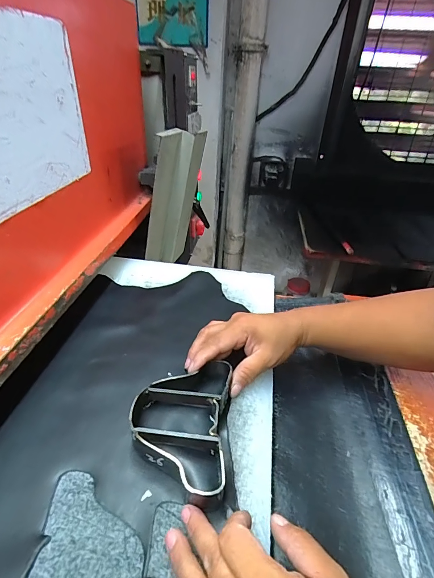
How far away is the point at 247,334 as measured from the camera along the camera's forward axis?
1.192 feet

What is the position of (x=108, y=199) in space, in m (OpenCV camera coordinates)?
(-0.183, -0.150, 0.543)

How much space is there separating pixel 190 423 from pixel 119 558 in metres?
0.116

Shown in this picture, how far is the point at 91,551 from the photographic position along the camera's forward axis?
9.54 inches

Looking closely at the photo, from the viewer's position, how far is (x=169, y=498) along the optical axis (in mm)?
273

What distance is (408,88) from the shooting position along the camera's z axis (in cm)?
149.9

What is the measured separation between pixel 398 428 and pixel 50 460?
0.354m

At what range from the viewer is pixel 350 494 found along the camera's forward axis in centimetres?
31.4

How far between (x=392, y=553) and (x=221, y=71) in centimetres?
149.6

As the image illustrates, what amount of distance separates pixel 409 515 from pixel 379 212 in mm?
1748

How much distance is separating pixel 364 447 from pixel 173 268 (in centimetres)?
39.5

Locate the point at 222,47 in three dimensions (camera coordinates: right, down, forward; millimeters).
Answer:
(23, -925, 1235)

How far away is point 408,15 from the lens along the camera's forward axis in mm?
1444

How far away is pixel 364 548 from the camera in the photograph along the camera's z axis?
277 millimetres

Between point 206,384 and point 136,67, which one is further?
point 136,67

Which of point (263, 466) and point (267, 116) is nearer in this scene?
point (263, 466)

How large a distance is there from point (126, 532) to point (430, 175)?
6.452 feet

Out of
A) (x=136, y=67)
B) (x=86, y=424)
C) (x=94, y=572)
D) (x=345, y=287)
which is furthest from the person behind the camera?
(x=345, y=287)

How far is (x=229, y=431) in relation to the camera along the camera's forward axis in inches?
12.89

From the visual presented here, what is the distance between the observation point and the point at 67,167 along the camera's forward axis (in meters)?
0.410

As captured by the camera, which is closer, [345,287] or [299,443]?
[299,443]

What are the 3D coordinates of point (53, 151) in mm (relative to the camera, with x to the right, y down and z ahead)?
(-193, -162, 382)

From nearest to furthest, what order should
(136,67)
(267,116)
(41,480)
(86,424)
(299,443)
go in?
(41,480)
(86,424)
(299,443)
(136,67)
(267,116)
